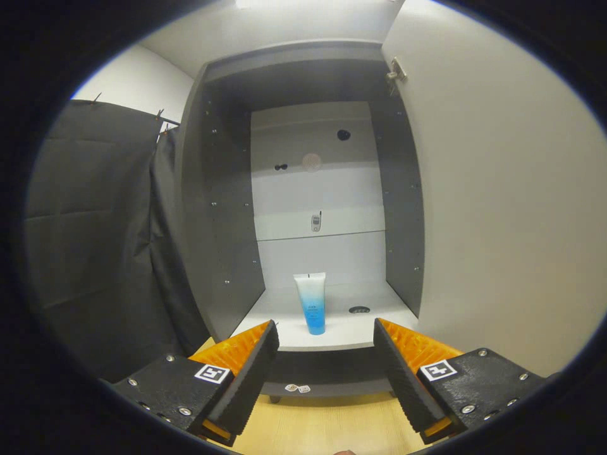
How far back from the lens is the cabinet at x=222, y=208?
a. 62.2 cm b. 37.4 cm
b

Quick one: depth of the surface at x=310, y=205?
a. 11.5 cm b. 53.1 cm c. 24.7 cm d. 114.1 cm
b

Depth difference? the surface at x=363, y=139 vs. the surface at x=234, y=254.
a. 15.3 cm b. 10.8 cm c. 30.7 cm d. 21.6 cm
b

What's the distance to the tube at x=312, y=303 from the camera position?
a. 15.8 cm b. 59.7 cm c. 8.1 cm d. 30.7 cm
d

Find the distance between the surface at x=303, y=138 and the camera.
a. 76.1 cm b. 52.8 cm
b

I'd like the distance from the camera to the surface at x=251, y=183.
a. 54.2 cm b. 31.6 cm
a

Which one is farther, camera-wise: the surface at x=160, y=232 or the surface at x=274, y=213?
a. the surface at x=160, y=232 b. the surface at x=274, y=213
a

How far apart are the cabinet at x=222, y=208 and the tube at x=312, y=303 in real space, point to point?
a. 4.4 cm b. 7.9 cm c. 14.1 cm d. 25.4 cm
d

